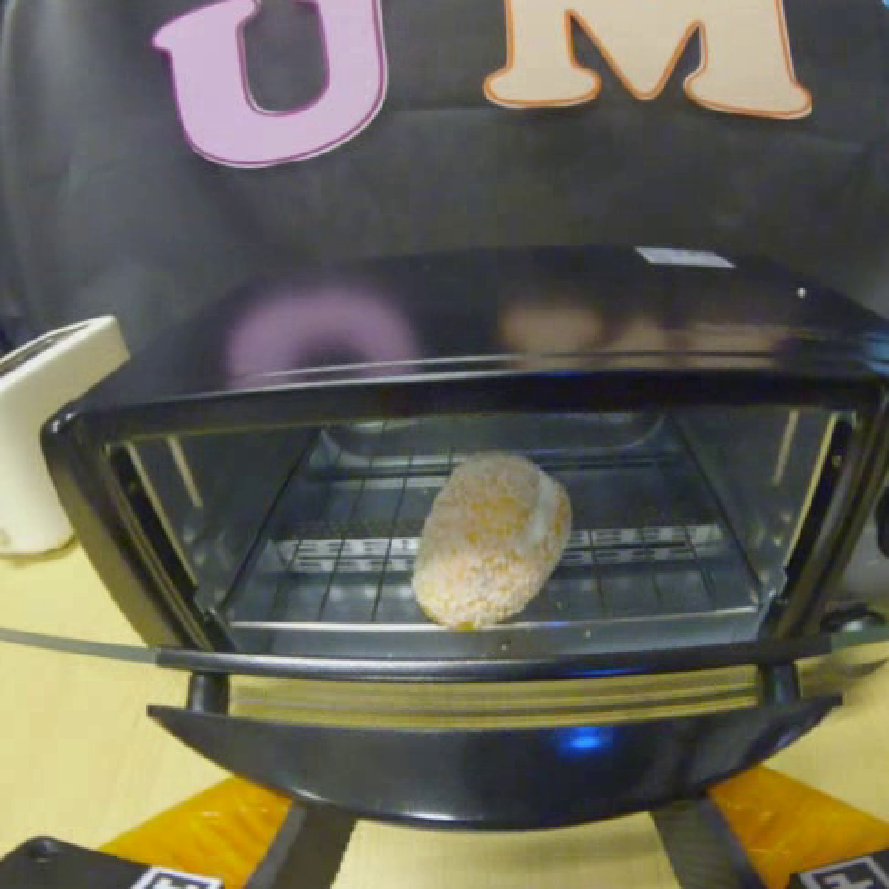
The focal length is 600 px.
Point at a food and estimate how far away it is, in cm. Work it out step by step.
Location: (491, 539)
Opposite edges: (431, 512), (548, 580)
Size in pixels = √((548 − 431)² + (580 − 512)²) = 135 px
Real size ≈ 5.4 cm
Distance from the camera = focal length × real size ÷ size in pixels = 600 × 5.4 ÷ 135 = 24.0 cm
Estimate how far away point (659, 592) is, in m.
0.281
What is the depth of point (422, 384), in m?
0.158
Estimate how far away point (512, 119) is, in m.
0.487
